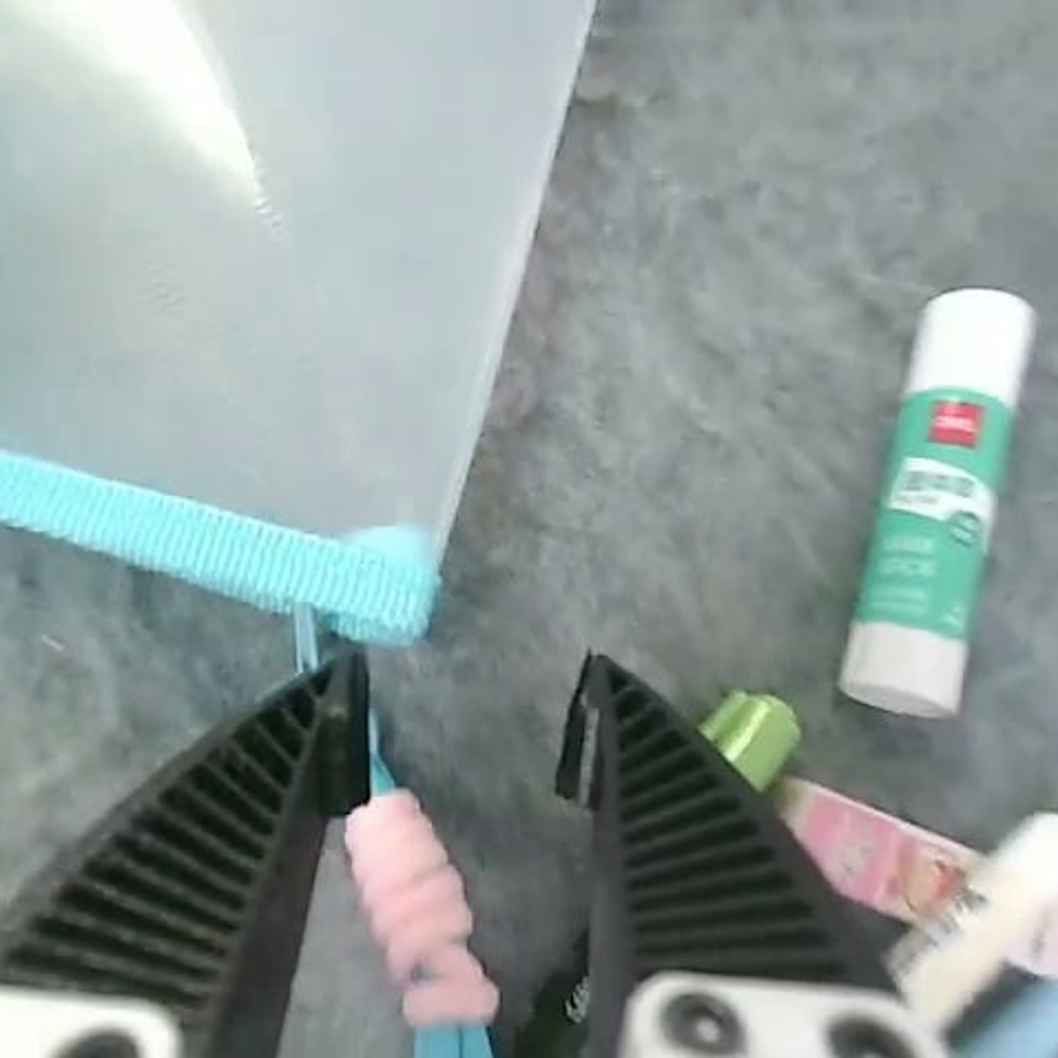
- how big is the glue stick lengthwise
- 8.3 cm
